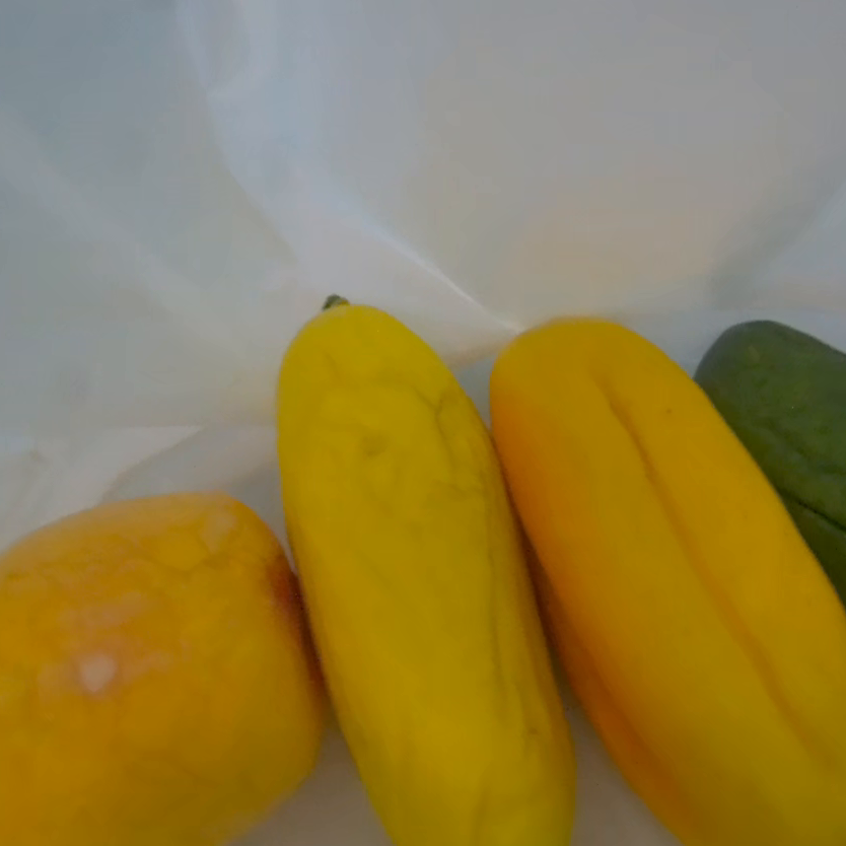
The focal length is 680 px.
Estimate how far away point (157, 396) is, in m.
0.21
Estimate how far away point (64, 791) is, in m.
0.11
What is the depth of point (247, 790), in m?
0.12
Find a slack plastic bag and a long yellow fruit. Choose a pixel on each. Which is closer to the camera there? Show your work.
Slack plastic bag: pixel (733, 126), depth: about 24.9 cm
Long yellow fruit: pixel (429, 633), depth: about 12.0 cm
Compare the depths: 12.0 < 24.9
Answer: long yellow fruit
